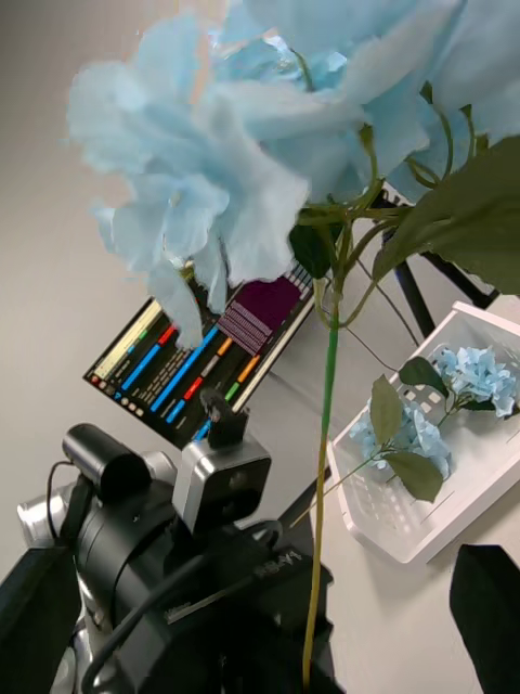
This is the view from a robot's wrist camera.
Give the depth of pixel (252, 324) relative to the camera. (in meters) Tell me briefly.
Roughly 2.0 m from the viewpoint.
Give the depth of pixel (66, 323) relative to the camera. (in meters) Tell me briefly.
Roughly 2.2 m from the viewpoint.
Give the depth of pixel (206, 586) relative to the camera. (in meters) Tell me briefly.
Roughly 0.2 m from the viewpoint.
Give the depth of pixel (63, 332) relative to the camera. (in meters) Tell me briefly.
Roughly 2.2 m from the viewpoint.
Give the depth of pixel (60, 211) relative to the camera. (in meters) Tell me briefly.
Roughly 2.2 m from the viewpoint.
